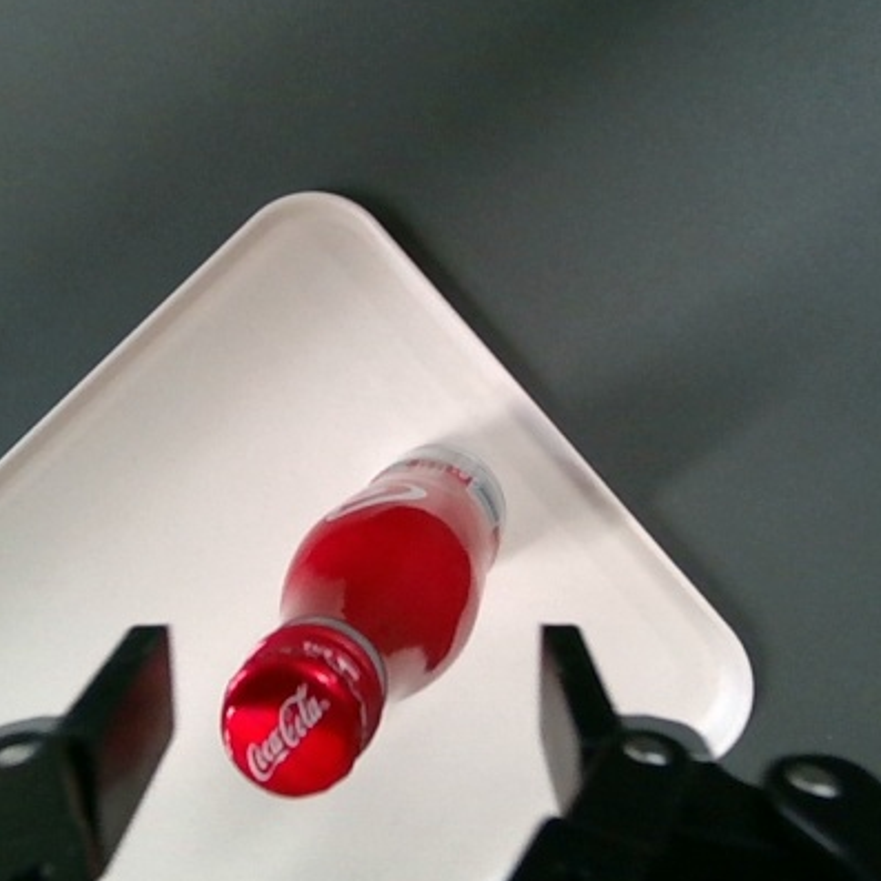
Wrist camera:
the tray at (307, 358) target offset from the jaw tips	27 millimetres to the left; 32 millimetres up; 187 millimetres forward
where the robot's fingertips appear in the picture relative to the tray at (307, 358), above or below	below
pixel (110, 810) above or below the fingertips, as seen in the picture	below
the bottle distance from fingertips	41 millimetres
